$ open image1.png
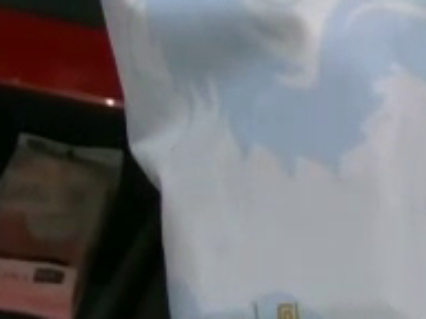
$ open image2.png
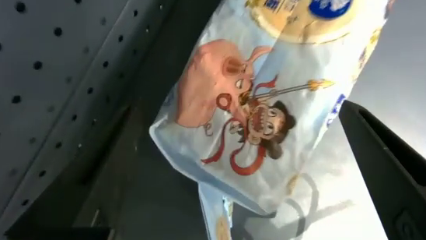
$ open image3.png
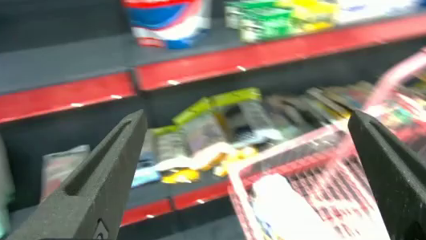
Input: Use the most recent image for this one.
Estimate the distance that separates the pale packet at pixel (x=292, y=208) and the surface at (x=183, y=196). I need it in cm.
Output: Taking depth into account, the pale packet at pixel (x=292, y=208) and the surface at (x=183, y=196) are 36.5 cm apart.
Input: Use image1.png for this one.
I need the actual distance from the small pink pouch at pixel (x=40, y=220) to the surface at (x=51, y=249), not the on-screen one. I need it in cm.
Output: As the crow flies, the small pink pouch at pixel (x=40, y=220) to the surface at (x=51, y=249) is 3.8 cm.
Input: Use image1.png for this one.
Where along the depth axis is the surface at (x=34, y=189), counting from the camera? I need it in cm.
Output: The distance between the lens and the surface at (x=34, y=189) is 82.1 cm.
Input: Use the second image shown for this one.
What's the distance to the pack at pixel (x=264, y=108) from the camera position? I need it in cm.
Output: The z-distance from the camera to the pack at pixel (x=264, y=108) is 11.7 cm.
